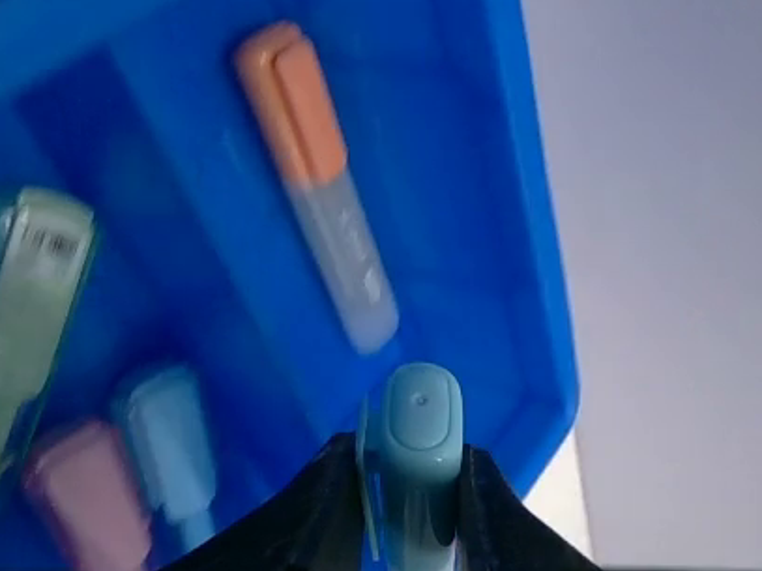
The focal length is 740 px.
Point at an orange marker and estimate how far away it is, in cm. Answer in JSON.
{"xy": [279, 70], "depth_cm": 20.5}
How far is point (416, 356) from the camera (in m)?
0.300
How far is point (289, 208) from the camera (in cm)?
24.0
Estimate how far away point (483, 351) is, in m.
0.270
